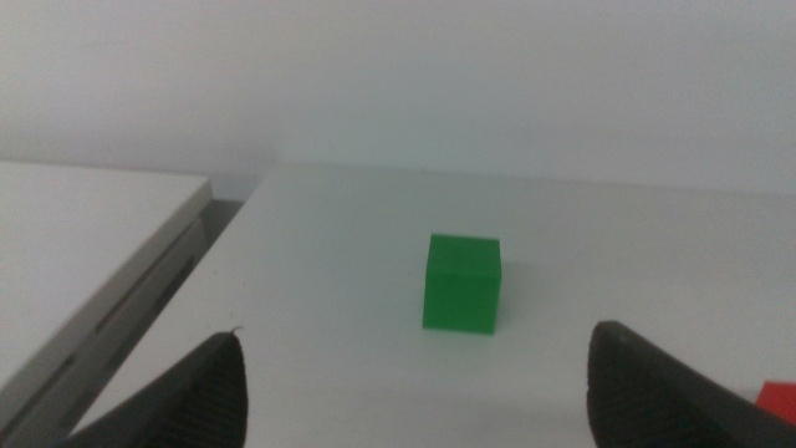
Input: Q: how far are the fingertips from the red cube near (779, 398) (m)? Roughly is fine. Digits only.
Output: 0.24
